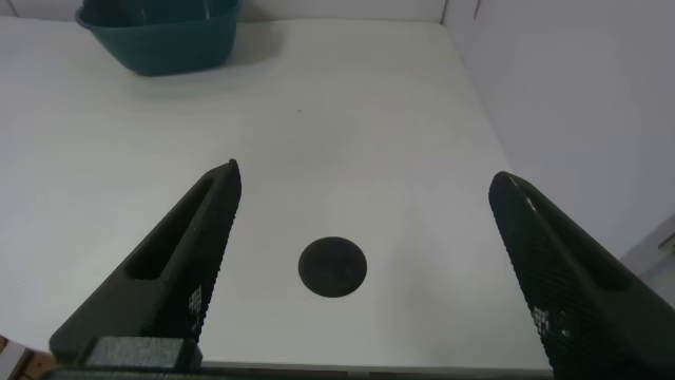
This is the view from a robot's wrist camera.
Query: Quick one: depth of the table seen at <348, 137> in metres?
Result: 0.419 metres
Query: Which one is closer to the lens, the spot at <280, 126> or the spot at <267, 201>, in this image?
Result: the spot at <267, 201>
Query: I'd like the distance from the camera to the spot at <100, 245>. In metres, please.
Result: 0.305 metres
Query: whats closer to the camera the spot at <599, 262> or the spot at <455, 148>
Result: the spot at <599, 262>
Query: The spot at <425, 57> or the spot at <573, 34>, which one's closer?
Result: the spot at <573, 34>
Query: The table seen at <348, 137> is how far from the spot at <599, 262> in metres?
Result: 0.350 metres
